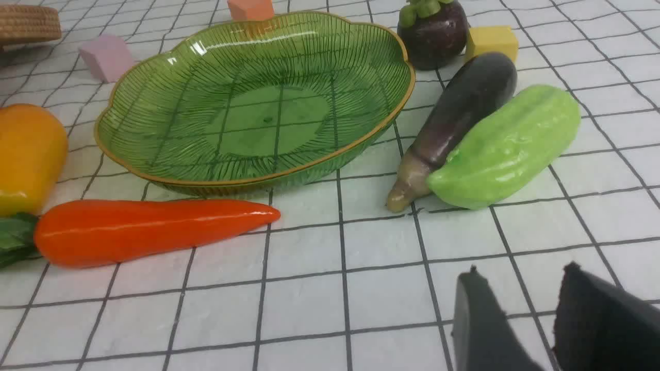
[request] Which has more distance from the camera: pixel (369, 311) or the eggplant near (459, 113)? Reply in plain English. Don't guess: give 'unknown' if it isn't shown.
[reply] I think the eggplant near (459, 113).
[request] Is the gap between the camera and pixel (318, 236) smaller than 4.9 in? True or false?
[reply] false
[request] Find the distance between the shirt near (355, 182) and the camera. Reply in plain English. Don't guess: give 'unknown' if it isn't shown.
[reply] unknown
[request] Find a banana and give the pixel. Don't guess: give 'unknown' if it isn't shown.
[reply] unknown
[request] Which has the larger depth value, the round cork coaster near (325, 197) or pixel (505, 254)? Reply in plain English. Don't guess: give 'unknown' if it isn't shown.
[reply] unknown
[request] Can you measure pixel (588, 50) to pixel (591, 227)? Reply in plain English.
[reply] Close to 8.7 in.
